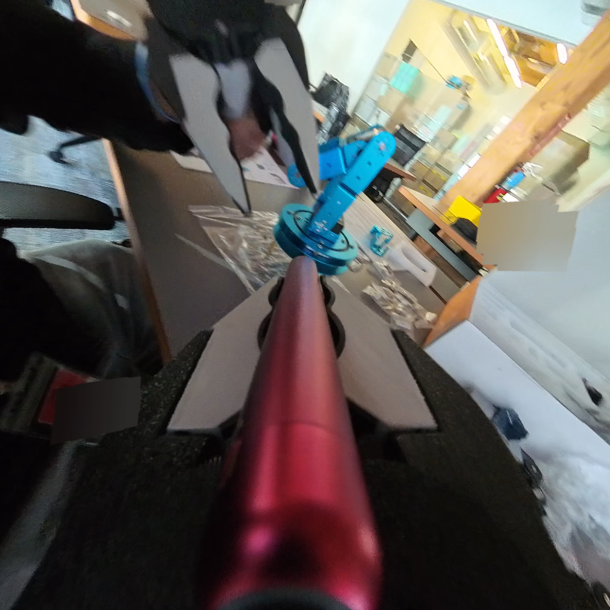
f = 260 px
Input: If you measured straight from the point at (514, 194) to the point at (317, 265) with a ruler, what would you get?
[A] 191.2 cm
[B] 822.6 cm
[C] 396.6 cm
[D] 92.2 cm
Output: C
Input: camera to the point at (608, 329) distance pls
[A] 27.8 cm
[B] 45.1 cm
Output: B
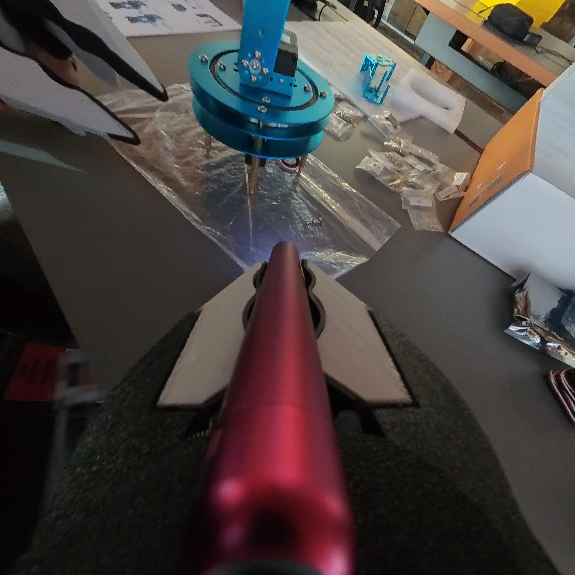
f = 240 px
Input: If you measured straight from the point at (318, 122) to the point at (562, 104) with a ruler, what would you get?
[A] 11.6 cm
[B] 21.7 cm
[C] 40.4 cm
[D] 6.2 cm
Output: C
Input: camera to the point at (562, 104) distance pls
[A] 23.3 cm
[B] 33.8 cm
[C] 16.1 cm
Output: B
